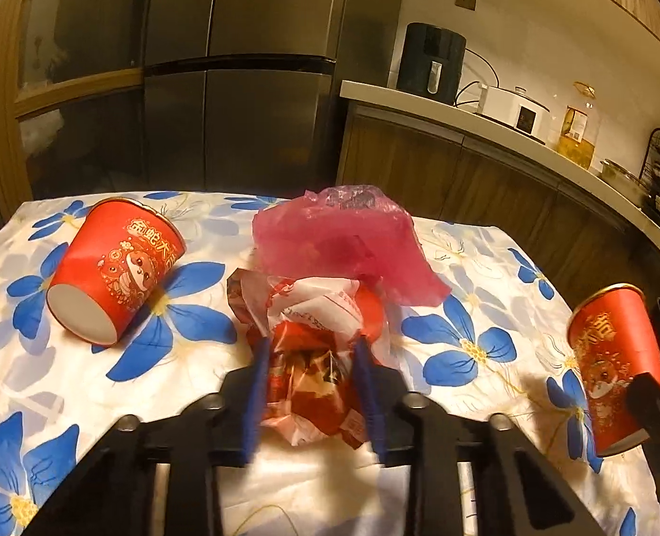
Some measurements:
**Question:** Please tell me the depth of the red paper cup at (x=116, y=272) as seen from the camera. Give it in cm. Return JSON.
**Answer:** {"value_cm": 12.4}

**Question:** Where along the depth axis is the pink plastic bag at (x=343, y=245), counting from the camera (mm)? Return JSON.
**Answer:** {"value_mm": 140}

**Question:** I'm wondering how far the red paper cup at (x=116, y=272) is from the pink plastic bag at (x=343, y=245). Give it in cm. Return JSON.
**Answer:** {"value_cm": 12.0}

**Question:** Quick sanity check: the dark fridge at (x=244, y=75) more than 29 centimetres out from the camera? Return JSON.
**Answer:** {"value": true}

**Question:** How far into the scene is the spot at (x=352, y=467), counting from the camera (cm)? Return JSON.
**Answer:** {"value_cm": 11.0}

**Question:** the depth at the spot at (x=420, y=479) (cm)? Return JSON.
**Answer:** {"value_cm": 4.8}

